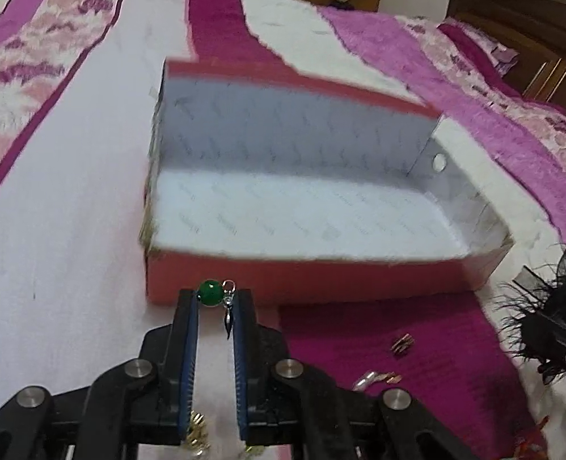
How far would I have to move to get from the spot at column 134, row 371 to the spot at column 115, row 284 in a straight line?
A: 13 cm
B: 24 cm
A
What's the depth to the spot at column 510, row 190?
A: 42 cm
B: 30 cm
A
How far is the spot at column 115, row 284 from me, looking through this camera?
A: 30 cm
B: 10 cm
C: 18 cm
C
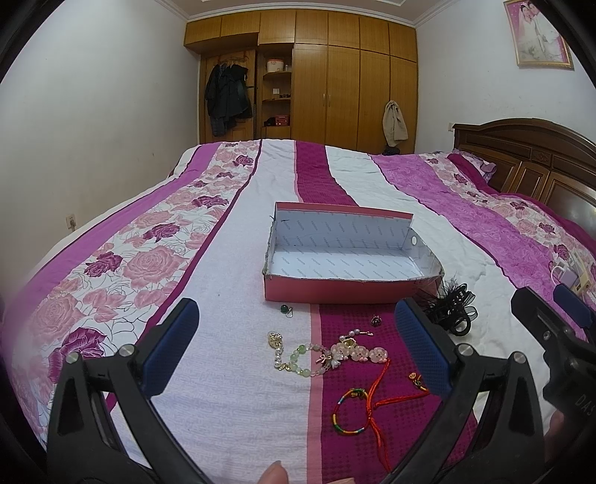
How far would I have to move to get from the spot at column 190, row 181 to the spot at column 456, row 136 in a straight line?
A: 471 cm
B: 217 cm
B
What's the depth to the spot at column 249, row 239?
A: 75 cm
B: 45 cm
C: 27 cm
B
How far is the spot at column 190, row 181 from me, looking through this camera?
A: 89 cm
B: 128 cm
A
